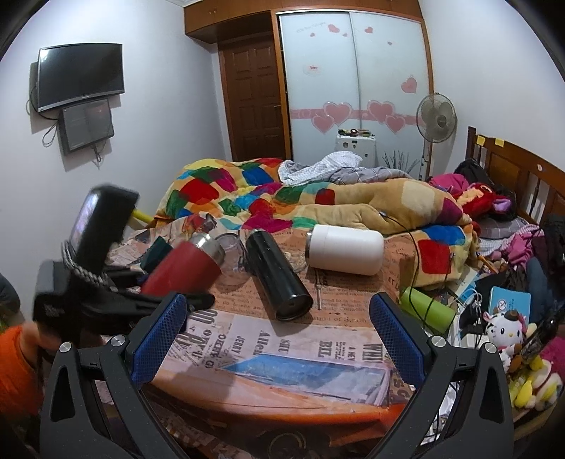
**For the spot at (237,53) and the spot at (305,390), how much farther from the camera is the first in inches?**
about 75.0 inches

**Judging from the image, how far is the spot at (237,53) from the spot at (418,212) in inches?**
about 115.9 inches

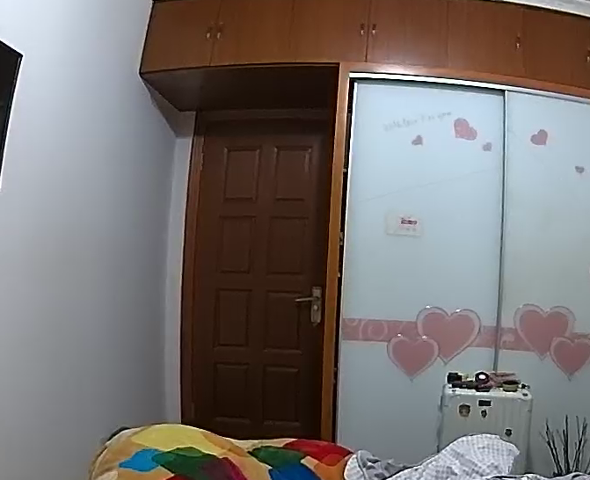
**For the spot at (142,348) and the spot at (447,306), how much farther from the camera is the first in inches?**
about 18.0 inches

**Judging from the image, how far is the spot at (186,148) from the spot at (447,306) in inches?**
about 72.9 inches

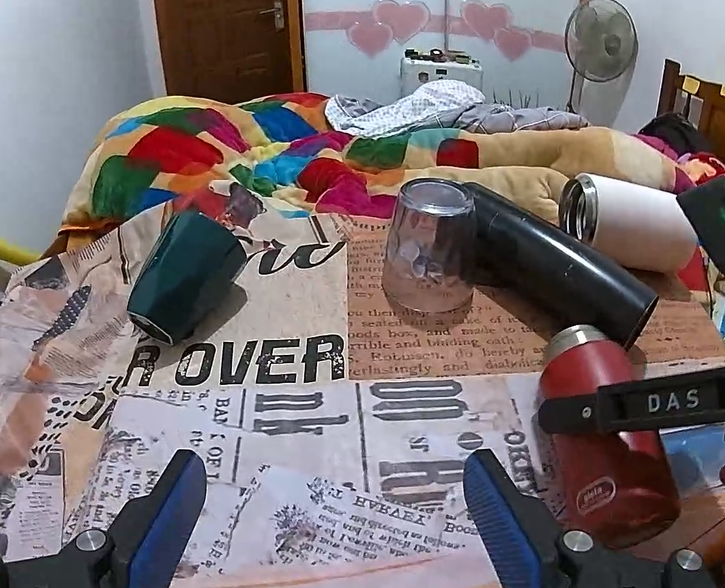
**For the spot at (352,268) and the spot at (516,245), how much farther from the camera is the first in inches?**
about 2.2 inches

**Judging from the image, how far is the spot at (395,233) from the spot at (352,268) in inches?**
about 2.7 inches

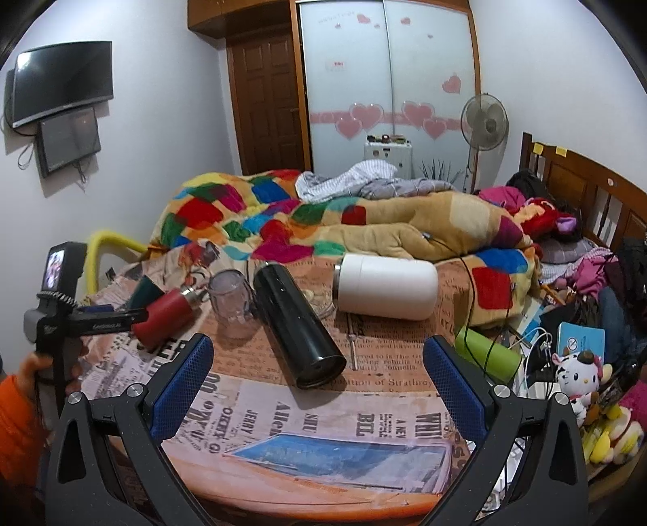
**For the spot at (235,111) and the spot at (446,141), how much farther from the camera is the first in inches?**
about 25.2 inches

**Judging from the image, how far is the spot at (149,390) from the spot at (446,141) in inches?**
about 92.2 inches

